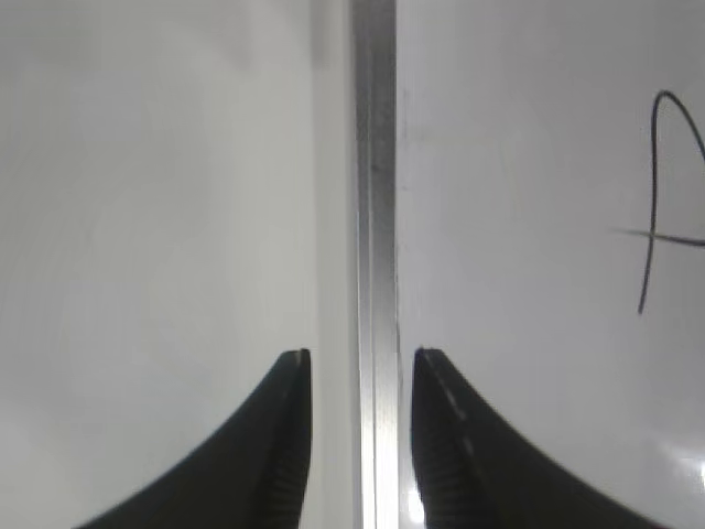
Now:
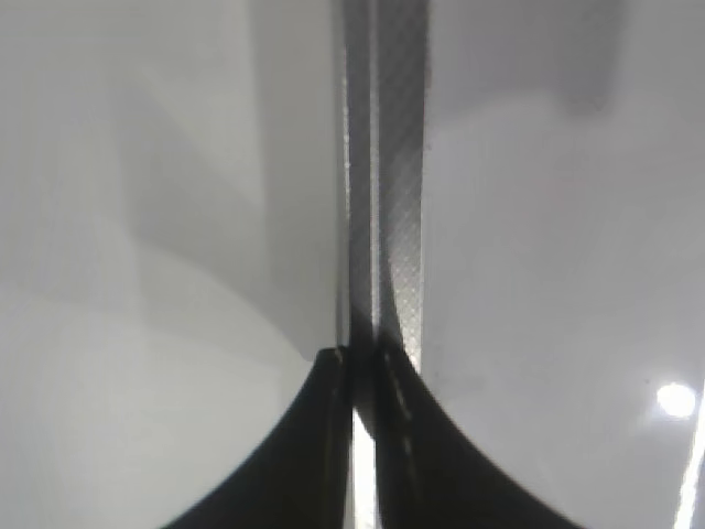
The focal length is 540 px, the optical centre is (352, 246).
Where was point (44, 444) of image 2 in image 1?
[166, 205]
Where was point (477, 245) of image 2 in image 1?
[435, 88]
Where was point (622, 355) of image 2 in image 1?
[533, 175]
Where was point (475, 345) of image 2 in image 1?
[435, 159]
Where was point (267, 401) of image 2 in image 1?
[303, 189]
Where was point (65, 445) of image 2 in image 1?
[179, 207]
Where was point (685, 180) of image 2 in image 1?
[562, 53]
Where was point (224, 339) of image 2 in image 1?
[280, 142]
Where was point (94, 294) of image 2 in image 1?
[208, 105]
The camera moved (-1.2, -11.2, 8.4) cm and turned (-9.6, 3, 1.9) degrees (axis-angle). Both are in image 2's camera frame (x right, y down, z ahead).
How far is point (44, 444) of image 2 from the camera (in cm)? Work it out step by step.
In image 1: (166, 205)
Lens distortion: small
Without the rotation = (166, 205) rotated by (9.6, -3, -1.9) degrees = (125, 117)
Parallax in y = 117 - 444 = -327 px
Pixels from centre = 117 - 246 = -129 px
Depth = (focal length * move down - pixels from centre * move ahead) / parallax = (540 * (-11.2) - (-129) * 8.4) / (-327) = (-6048 - (-1083.6)) / (-327) = -4964.4 / (-327) = 15.2 cm
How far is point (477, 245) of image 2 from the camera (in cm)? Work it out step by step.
In image 1: (435, 88)
Lens distortion: small
Without the rotation = (435, 88) rotated by (9.6, -3, -1.9) degrees = (404, -17)
Parallax in y = -17 - 245 = -262 px
Pixels from centre = -17 - 246 = -263 px
Depth = (focal length * move down - pixels from centre * move ahead) / parallax = (540 * (-11.2) - (-263) * 8.4) / (-262) = (-6048 - (-2209.2)) / (-262) = -3838.8 / (-262) = 14.7 cm
